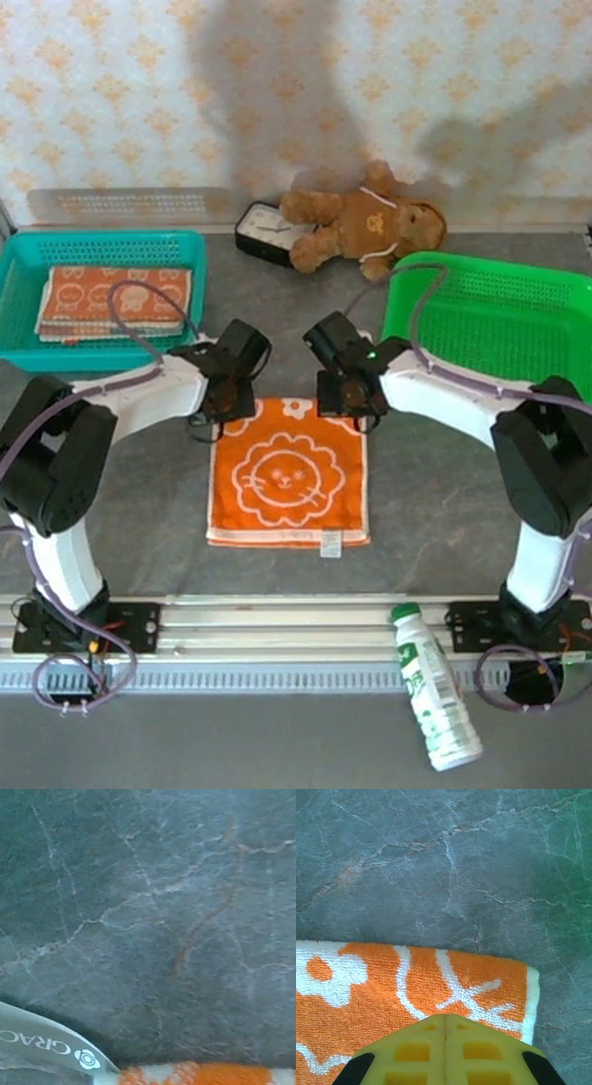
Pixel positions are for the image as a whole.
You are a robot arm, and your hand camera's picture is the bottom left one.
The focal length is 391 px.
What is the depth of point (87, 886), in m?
0.107
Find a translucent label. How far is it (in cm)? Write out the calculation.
Location: (1, 1035)
Edges: (7, 1049), (22, 1009)
Size in the image = √((22 − 7)² + (1049 − 1009)²) = 43 px
Real size ≈ 1.2 cm
Distance = focal length × real size ÷ size in the image = 391 × 1.2 ÷ 43 = 10.9 cm
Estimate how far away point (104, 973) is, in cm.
10.9
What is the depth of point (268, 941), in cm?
10.8
